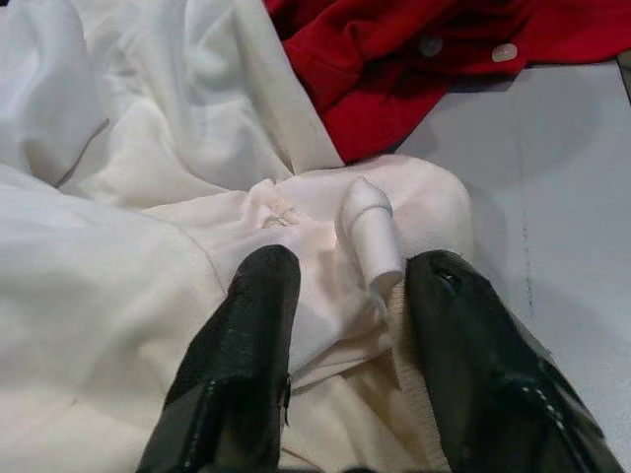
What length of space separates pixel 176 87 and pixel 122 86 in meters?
0.03

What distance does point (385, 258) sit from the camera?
94mm

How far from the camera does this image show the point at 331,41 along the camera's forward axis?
0.15m

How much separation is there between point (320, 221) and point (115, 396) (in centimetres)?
8.4

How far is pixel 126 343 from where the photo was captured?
108 mm

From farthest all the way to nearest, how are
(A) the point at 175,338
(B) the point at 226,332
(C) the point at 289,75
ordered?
(C) the point at 289,75 > (A) the point at 175,338 > (B) the point at 226,332

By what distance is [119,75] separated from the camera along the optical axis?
0.18m

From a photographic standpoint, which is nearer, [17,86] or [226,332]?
[226,332]

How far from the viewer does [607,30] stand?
0.612 feet

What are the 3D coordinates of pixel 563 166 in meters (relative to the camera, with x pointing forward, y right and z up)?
(0.162, 0.103, 0.030)

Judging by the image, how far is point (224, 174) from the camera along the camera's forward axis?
6.46 inches

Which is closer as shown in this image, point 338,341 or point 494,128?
point 338,341

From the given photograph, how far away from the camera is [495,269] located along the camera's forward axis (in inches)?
5.64

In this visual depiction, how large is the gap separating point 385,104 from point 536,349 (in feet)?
0.42

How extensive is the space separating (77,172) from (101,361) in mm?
94

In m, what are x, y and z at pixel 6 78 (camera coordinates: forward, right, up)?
(0.166, -0.131, 0.068)

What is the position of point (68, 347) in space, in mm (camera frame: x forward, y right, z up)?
(112, -70, -31)

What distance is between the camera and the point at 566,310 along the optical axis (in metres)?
0.13

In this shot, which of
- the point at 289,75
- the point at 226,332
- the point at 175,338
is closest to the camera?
the point at 226,332

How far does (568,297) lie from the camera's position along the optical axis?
0.434ft

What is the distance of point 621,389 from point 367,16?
6.04 inches

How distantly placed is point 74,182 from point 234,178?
0.07 metres

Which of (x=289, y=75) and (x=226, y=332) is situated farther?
(x=289, y=75)
